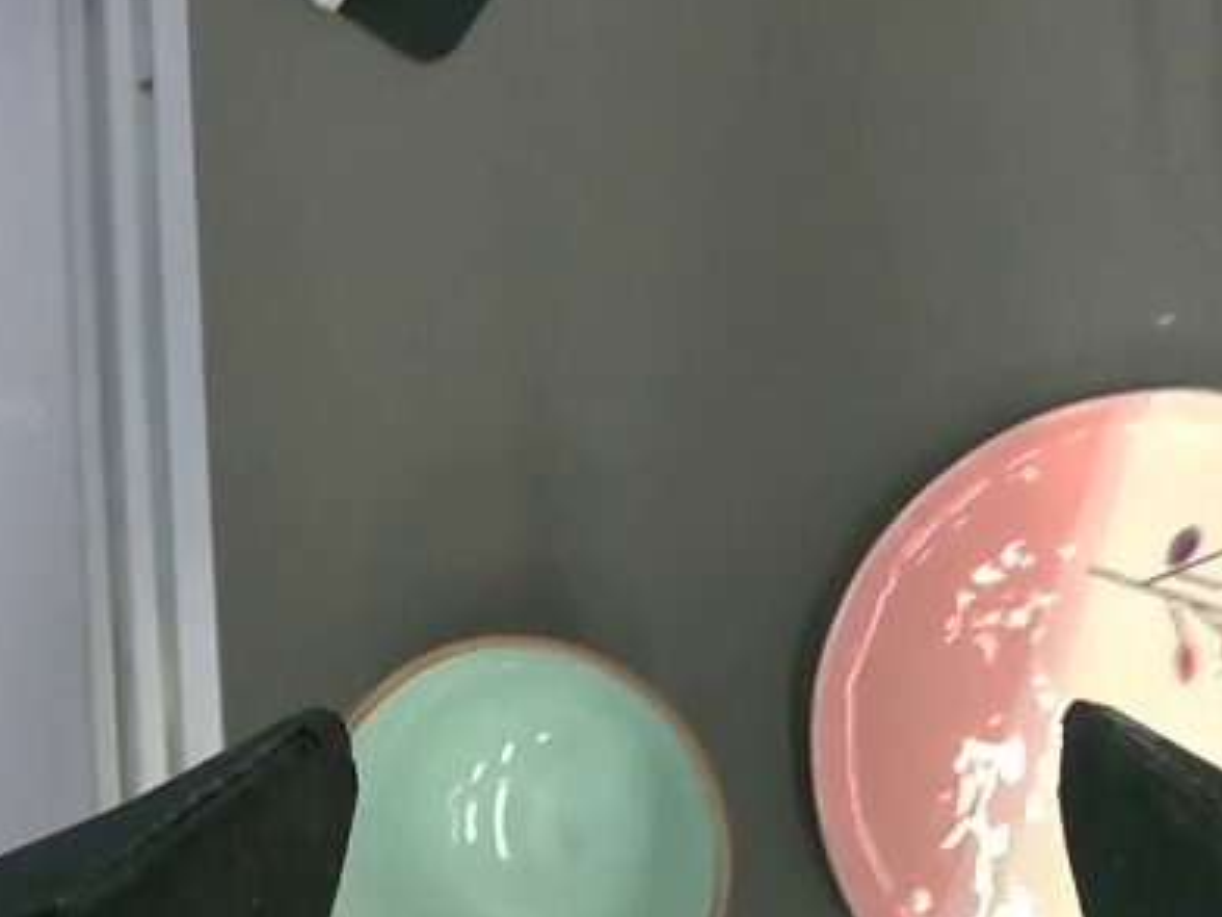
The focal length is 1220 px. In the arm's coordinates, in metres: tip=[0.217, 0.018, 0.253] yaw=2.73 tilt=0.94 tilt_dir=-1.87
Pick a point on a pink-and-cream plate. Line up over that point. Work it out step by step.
Pink-and-cream plate: at (1220, 566)
Spot straight below the gripper: (817, 682)
Error right in the picture: about 0.118 m
Error up in the picture: about 0.034 m
Picture right, in the arm's axes = (cos(yaw), sin(yaw)) = (cos(2.73), sin(2.73)) = (-0.916, 0.400)
Picture up, in the arm's axes = (-sin(yaw), cos(yaw)) = (-0.400, -0.916)
Move = error right * picture right + error up * picture up = 0.118 * (-0.916, 0.400) + 0.034 * (-0.400, -0.916) = (-0.122, 0.016) m
Target = tip + move = (0.217, 0.018) + (-0.122, 0.016) = (0.095, 0.034) m
Length of the move = sqrt((-0.122)^2 + 0.016^2) = 0.123 m
Lined up before the move (within 0.02 m)? 0.123 >= 0.02, so no
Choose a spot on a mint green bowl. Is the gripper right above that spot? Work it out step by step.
Mint green bowl: at (528, 915)
Spot straight below the gripper: (817, 682)
Error right in the picture: about -0.087 m
Error up in the picture: about -0.071 m
Picture right, in the arm's axes = (cos(yaw), sin(yaw)) = (cos(2.73), sin(2.73)) = (-0.916, 0.400)
Picture up, in the arm's axes = (-sin(yaw), cos(yaw)) = (-0.400, -0.916)
Move = error right * picture right + error up * picture up = -0.087 * (-0.916, 0.400) + (-0.071) * (-0.400, -0.916) = (0.108, 0.030) m
Target = tip + move = (0.217, 0.018) + (0.108, 0.030) = (0.325, 0.048) m
Length of the move = sqrt(0.108^2 + 0.030^2) = 0.112 m
Lined up (within 0.02 m)? 0.112 >= 0.02, so no
